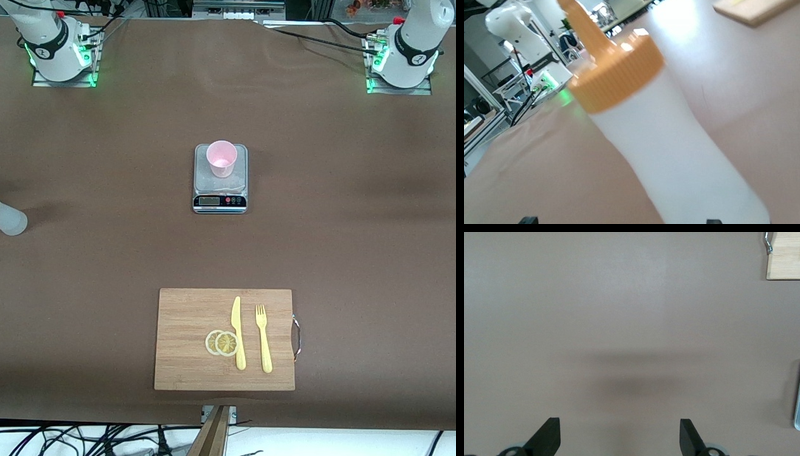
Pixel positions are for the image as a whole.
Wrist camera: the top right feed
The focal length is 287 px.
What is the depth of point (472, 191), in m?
0.707
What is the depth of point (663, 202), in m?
0.170
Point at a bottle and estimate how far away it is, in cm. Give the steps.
Pixel: (664, 157)
Endpoints: (617, 148), (686, 102)
Size in the image = √((686 − 617)² + (148 − 102)²) = 83 px
True size ≈ 4.6 cm
Depth = focal length × true size ÷ size in the image = 287 × 4.6 ÷ 83 = 15.9 cm
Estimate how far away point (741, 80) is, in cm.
39.5
